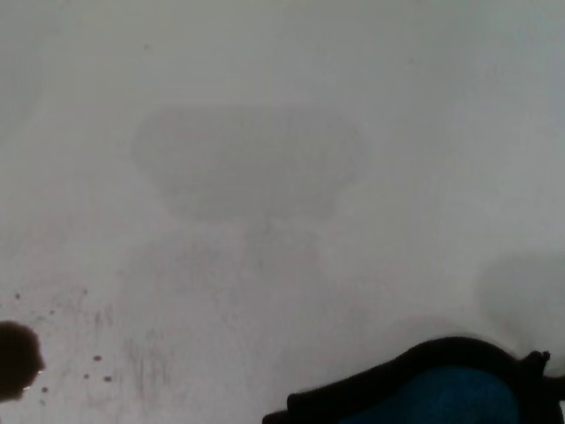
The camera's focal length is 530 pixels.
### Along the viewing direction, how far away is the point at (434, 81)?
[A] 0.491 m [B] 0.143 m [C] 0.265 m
[C]

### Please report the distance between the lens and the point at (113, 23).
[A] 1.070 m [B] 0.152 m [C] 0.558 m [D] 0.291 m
[D]

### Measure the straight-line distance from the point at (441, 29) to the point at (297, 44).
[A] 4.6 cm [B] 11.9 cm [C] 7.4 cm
[C]

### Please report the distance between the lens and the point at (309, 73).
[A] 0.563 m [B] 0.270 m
[B]

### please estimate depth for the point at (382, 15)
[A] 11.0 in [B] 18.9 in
[A]

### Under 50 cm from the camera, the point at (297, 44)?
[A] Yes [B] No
[A]

